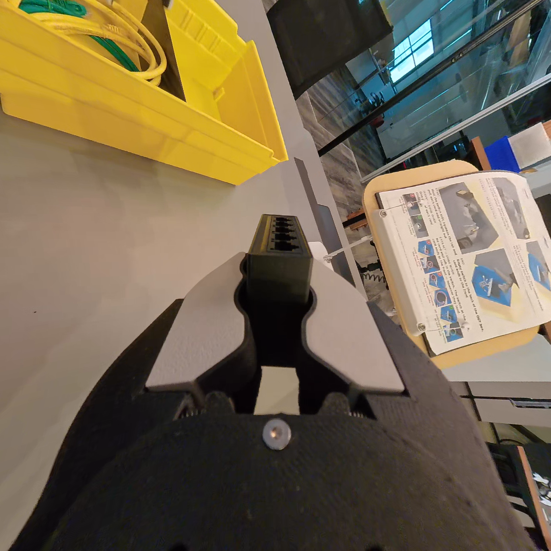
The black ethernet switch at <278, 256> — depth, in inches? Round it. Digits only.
3

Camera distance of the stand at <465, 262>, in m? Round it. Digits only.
0.40

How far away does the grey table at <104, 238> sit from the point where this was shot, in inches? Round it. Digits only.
9

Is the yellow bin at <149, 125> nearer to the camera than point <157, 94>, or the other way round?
point <157, 94>

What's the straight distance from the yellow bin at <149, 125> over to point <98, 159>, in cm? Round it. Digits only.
7

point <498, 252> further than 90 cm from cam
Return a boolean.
false

